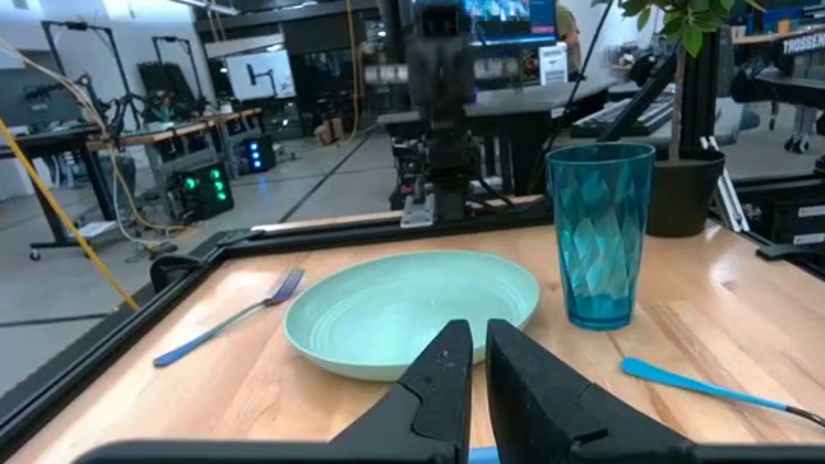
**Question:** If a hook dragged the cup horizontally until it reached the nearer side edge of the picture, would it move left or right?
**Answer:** right

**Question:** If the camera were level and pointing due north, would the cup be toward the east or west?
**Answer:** east

